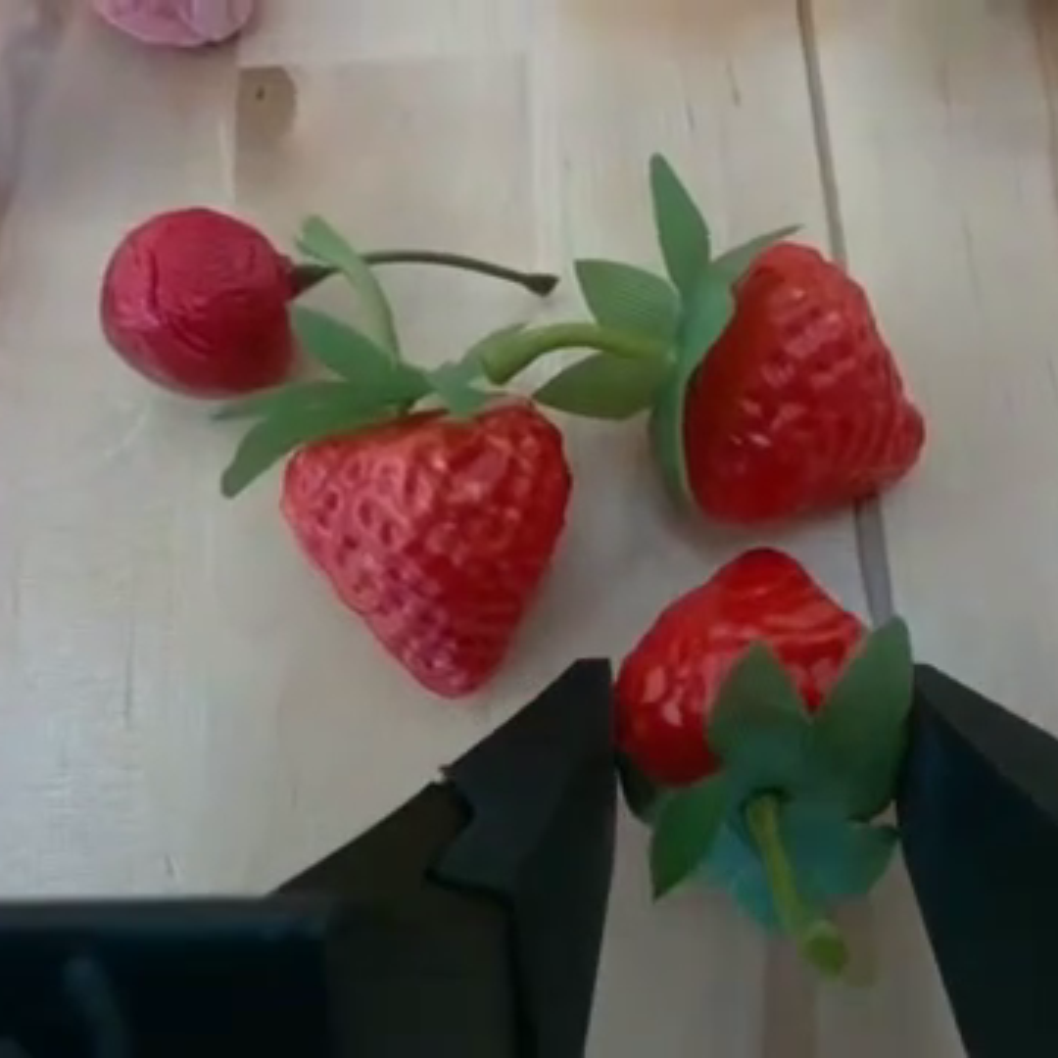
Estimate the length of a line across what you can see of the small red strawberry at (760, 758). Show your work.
Physical size ~ 3.4 cm
Endpoints: (705, 878), (834, 601)
Size in pixels = sqrt((834 - 705)**2 + (878 - 601)**2) = 306 px
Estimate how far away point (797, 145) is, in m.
0.140
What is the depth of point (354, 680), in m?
0.120
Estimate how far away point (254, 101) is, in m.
0.142
